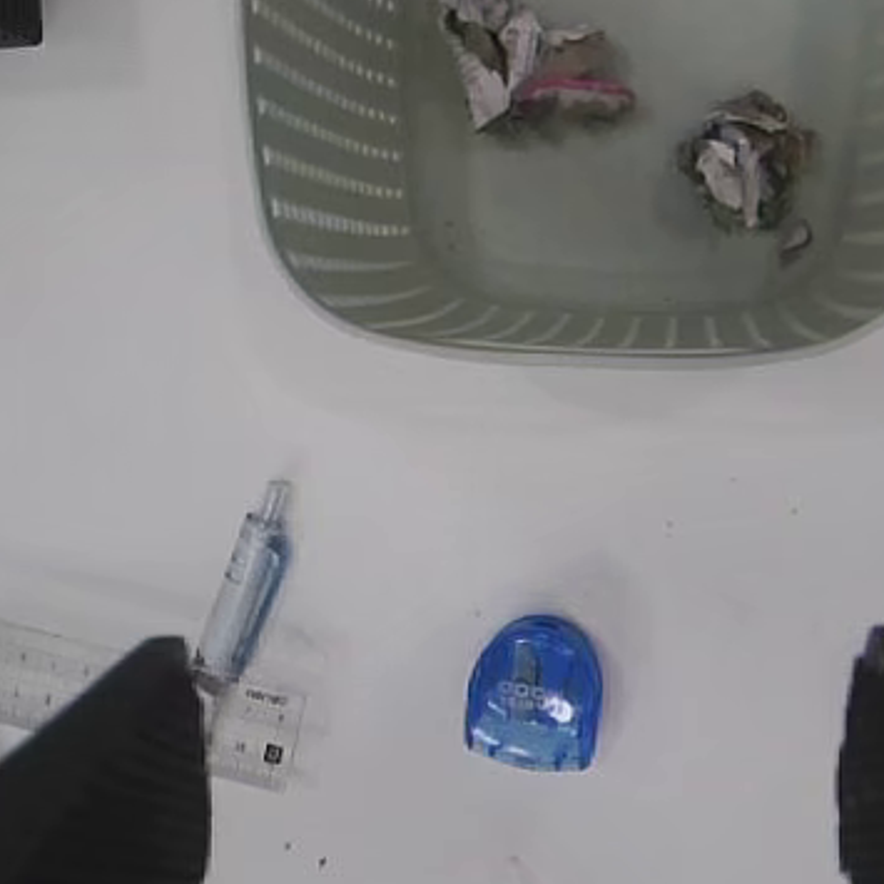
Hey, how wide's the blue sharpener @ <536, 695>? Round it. roughly 4 cm
